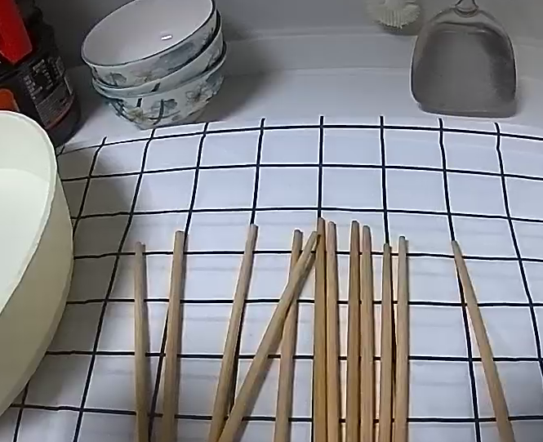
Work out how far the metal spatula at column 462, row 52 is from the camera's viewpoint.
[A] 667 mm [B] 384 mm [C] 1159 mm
[B] 384 mm
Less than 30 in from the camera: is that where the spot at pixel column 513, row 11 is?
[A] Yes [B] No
[A] Yes
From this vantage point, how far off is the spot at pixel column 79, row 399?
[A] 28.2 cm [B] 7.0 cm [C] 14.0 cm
[A] 28.2 cm
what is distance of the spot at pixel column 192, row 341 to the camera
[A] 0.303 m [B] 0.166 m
[A] 0.303 m
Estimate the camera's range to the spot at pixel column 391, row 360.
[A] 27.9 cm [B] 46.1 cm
[A] 27.9 cm
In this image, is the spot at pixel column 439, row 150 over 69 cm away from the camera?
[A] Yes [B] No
[B] No
